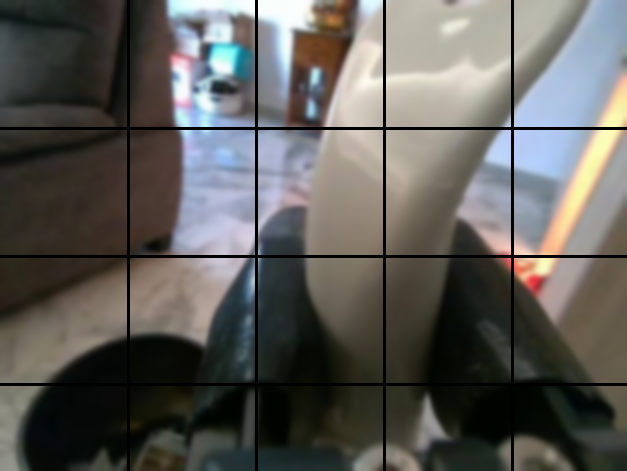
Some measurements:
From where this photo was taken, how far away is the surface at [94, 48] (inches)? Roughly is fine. 37
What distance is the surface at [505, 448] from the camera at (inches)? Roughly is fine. 3
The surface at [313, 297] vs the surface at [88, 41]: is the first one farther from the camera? No
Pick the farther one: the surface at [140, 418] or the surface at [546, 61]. surface at [140, 418]
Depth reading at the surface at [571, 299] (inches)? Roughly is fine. 31
